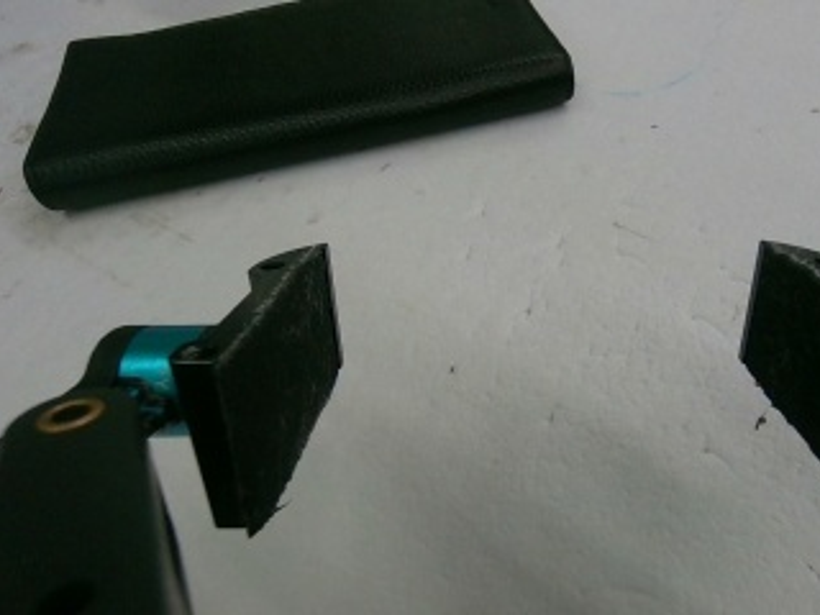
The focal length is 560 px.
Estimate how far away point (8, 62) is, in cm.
25.3
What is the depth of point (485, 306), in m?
0.16
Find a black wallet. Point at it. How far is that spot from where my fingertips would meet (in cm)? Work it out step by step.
Where the fingertips would meet: at (540, 339), depth ≈ 11.2 cm
Black wallet: at (216, 98), depth ≈ 19.3 cm
Forward = object depth - fingertip depth = 19.3 - 11.2 = 8.1 cm
Right of the fingertips ≈ -10.6 cm
Down from the fingertips ≈ -7.9 cm
Total distance = sqrt(forward^2 + right^2 + down^2) = sqrt(8.1^2 + (-10.6)^2 + (-7.9)^2) = 15.5 cm
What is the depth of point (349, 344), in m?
0.15
